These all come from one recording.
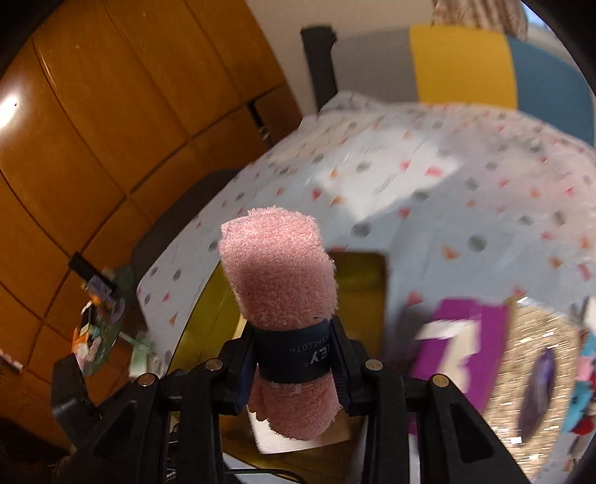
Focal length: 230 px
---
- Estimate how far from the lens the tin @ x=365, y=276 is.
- Approx. 314 millimeters
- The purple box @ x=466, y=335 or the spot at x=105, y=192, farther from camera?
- The spot at x=105, y=192
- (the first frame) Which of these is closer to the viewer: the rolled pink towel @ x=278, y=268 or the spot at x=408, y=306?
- The rolled pink towel @ x=278, y=268
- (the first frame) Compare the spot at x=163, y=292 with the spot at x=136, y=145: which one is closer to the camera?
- The spot at x=163, y=292
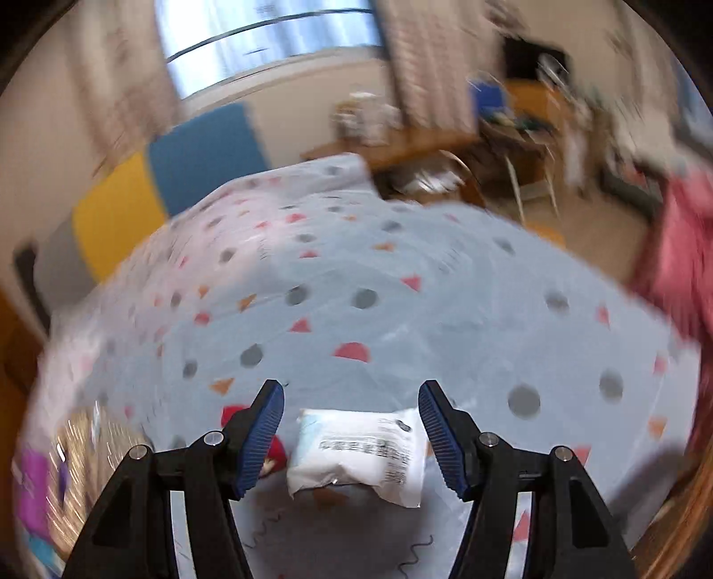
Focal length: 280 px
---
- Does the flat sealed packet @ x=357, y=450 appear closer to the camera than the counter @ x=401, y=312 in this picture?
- Yes
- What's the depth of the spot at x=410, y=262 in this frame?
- Approx. 363 millimeters
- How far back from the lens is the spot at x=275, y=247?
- Approx. 427 millimeters
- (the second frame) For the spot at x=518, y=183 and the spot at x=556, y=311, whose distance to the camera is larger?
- The spot at x=518, y=183
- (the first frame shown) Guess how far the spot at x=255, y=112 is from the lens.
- Approx. 1108 millimeters
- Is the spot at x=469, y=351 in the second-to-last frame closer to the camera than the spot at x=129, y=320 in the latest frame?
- Yes
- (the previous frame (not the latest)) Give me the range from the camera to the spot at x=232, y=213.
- Approx. 594 millimeters
